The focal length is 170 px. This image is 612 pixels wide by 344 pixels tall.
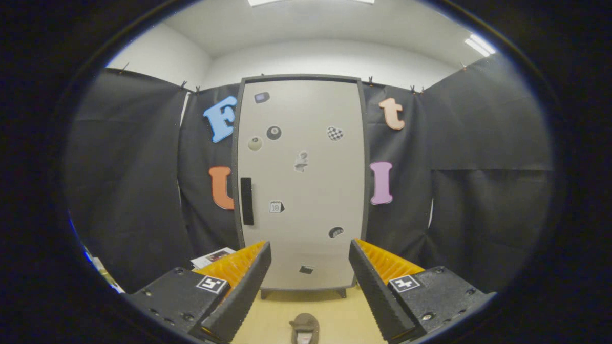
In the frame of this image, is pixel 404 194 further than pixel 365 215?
Yes

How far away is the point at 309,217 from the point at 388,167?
0.79 metres

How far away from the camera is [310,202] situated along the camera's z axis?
0.46 meters

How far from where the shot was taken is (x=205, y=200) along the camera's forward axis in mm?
997

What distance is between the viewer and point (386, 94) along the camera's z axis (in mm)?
1015

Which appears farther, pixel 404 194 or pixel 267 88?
pixel 404 194

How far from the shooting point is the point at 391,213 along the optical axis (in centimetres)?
100.6

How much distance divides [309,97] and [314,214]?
408 millimetres

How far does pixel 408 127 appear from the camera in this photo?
99.5 centimetres

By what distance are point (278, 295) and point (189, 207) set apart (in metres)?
0.95

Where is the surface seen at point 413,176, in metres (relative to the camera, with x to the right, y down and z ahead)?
(0.762, 0.032, 0.990)

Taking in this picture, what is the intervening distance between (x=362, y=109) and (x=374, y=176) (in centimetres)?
65.0

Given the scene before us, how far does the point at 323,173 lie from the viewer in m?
0.47

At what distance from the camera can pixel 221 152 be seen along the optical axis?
1029mm

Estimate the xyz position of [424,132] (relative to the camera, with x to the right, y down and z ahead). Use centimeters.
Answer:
(89.8, -35.7, 97.9)

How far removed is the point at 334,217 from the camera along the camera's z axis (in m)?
0.46
